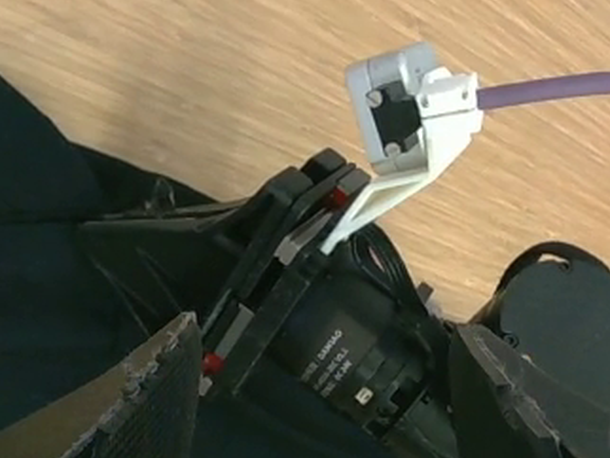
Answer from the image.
### Checking: how far is the point at (182, 12) from my camera right now?
about 16.3 in

### please estimate depth for the point at (192, 61)
about 16.3 in

### distance from the point at (273, 182) to the point at (192, 61)?
about 6.6 in

### Estimate the camera's range to the point at (103, 212).
about 14.3 in

### Depth of the point at (573, 46) minus depth of the point at (72, 453)?
about 21.2 in

### Of the point at (273, 182) and the point at (50, 413), which one is farther from the camera?
the point at (273, 182)

### Say how far the point at (573, 46) is from the point at (103, 212).
about 17.3 in

### Taking depth into account, what's the distance between the point at (72, 453) and the point at (50, 413)?
about 0.7 in

